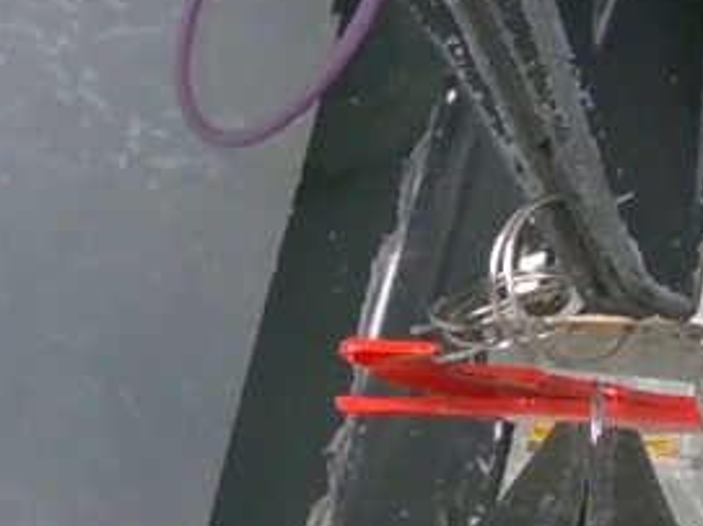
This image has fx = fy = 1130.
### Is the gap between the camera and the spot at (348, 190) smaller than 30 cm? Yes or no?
no

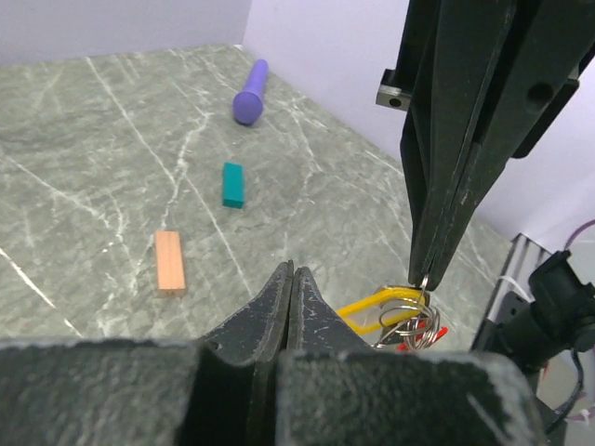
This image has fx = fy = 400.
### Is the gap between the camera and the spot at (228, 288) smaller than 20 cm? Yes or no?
no

